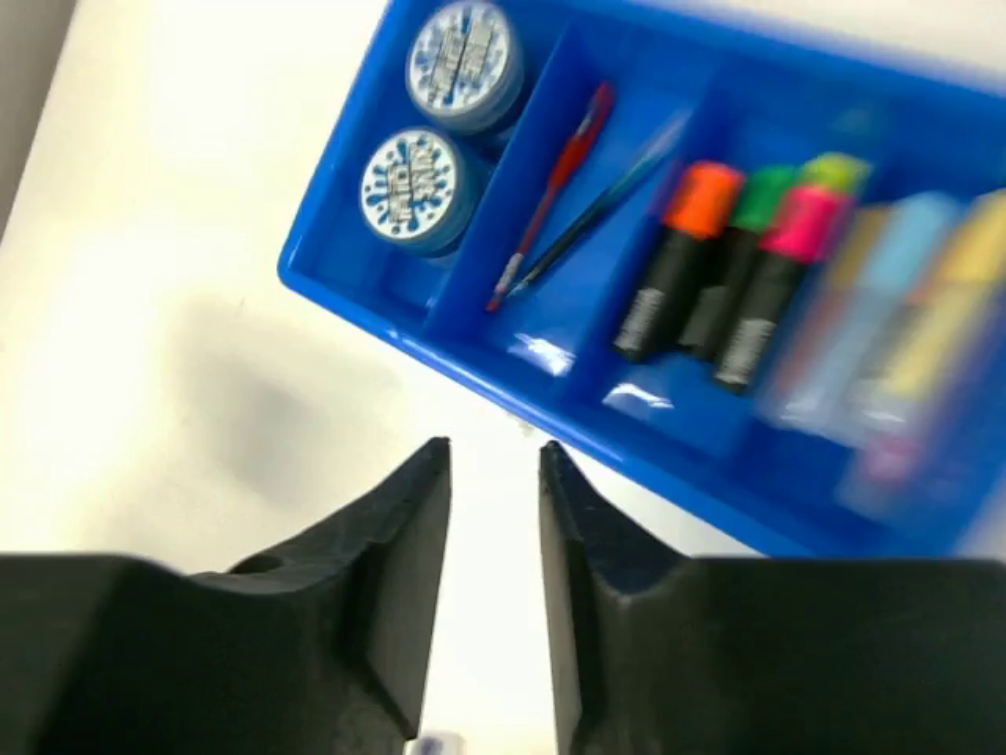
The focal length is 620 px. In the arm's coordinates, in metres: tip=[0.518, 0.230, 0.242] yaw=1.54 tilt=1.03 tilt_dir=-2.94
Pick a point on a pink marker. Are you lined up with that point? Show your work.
Pink marker: pixel (786, 260)
Spot straight below the gripper: (611, 448)
Error right in the picture ~ 0.076 m
Error up in the picture ~ 0.089 m
Picture right, in the arm's axes = (cos(yaw), sin(yaw)) = (cos(1.54), sin(1.54)) = (0.031, 1.000)
Picture up, in the arm's axes = (-sin(yaw), cos(yaw)) = (-1.000, 0.031)
Move = error right * picture right + error up * picture up = 0.076 * (0.031, 1.000) + 0.089 * (-1.000, 0.031) = (-0.087, 0.079) m
Goal = tip + move = (0.518, 0.230) + (-0.087, 0.079) = (0.431, 0.309) m
Distance to move = sqrt((-0.087)**2 + 0.079**2) = 0.118 m
Lined up (within 0.02 m)? 0.118 >= 0.02, so no
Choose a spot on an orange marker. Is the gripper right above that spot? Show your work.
Orange marker: pixel (679, 254)
Spot straight below the gripper: (611, 448)
Error right in the picture ~ 0.026 m
Error up in the picture ~ 0.097 m
Picture right, in the arm's axes = (cos(yaw), sin(yaw)) = (cos(1.54), sin(1.54)) = (0.031, 1.000)
Picture up, in the arm's axes = (-sin(yaw), cos(yaw)) = (-1.000, 0.031)
Move = error right * picture right + error up * picture up = 0.026 * (0.031, 1.000) + 0.097 * (-1.000, 0.031) = (-0.096, 0.029) m
Goal = tip + move = (0.518, 0.230) + (-0.096, 0.029) = (0.422, 0.259) m
Distance to move = sqrt((-0.096)**2 + 0.029**2) = 0.100 m
Lined up (within 0.02 m)? 0.100 >= 0.02, so no
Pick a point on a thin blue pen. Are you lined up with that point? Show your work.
Thin blue pen: pixel (605, 203)
Spot straight below the gripper: (611, 448)
Error right in the picture ~ -0.017 m
Error up in the picture ~ 0.139 m
Picture right, in the arm's axes = (cos(yaw), sin(yaw)) = (cos(1.54), sin(1.54)) = (0.031, 1.000)
Picture up, in the arm's axes = (-sin(yaw), cos(yaw)) = (-1.000, 0.031)
Move = error right * picture right + error up * picture up = -0.017 * (0.031, 1.000) + 0.139 * (-1.000, 0.031) = (-0.140, -0.013) m
Goal = tip + move = (0.518, 0.230) + (-0.140, -0.013) = (0.378, 0.217) m
Distance to move = sqrt((-0.140)**2 + (-0.013)**2) = 0.141 m
Lined up (within 0.02 m)? 0.141 >= 0.02, so no
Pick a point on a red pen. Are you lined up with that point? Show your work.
Red pen: pixel (554, 189)
Spot straight below the gripper: (611, 448)
Error right in the picture ~ -0.048 m
Error up in the picture ~ 0.152 m
Picture right, in the arm's axes = (cos(yaw), sin(yaw)) = (cos(1.54), sin(1.54)) = (0.031, 1.000)
Picture up, in the arm's axes = (-sin(yaw), cos(yaw)) = (-1.000, 0.031)
Move = error right * picture right + error up * picture up = -0.048 * (0.031, 1.000) + 0.152 * (-1.000, 0.031) = (-0.153, -0.043) m
Goal = tip + move = (0.518, 0.230) + (-0.153, -0.043) = (0.365, 0.187) m
Distance to move = sqrt((-0.153)**2 + (-0.043)**2) = 0.159 m
Lined up (within 0.02 m)? 0.159 >= 0.02, so no
